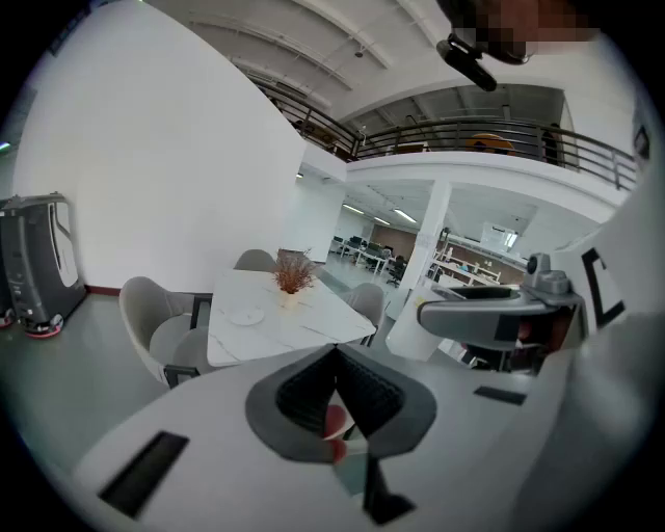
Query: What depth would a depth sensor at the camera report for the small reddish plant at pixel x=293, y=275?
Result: around 65 cm
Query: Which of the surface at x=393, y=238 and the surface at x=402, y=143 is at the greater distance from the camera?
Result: the surface at x=393, y=238
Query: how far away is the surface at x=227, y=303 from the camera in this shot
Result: around 57 cm
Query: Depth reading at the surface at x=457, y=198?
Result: around 283 cm
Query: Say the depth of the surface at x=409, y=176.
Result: around 250 cm
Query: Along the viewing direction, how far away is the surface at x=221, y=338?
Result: around 41 cm
